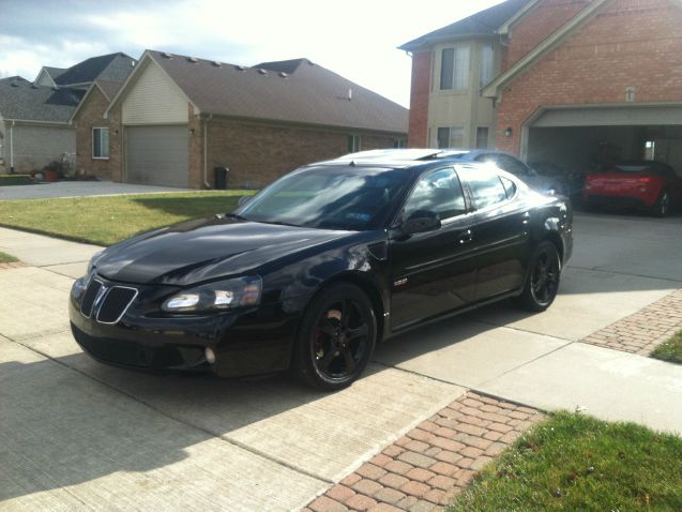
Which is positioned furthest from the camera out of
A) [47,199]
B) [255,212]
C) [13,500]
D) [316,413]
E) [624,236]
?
[47,199]

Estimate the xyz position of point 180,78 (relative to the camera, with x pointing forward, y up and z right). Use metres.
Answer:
(27.76, 7.18, -6.50)

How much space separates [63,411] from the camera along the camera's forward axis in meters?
4.31

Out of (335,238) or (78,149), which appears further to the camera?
(78,149)

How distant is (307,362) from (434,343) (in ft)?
5.68

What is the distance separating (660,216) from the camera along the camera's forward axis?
17.4m

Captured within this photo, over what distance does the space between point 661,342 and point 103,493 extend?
15.2 feet

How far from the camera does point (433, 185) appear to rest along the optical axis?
569cm

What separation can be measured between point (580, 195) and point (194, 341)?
1750cm

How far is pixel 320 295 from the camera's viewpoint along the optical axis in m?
4.50

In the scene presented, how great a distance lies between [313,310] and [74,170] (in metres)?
34.5

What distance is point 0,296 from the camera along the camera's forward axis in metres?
7.37

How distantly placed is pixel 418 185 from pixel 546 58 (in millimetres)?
14653

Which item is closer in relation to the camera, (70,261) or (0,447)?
(0,447)

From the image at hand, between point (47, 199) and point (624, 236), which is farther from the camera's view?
point (47, 199)

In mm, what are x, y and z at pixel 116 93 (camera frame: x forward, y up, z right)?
(31540, 7464, -10346)

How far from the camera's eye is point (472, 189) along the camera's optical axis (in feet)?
20.0

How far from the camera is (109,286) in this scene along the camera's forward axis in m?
4.45

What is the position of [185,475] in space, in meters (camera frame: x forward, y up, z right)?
(3.51, -1.12, -0.80)

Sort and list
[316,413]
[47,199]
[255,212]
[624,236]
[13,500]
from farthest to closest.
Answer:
[47,199]
[624,236]
[255,212]
[316,413]
[13,500]

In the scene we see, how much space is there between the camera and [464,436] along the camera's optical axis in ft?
13.1

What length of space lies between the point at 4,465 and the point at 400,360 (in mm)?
2874

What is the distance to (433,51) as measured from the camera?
24.2m
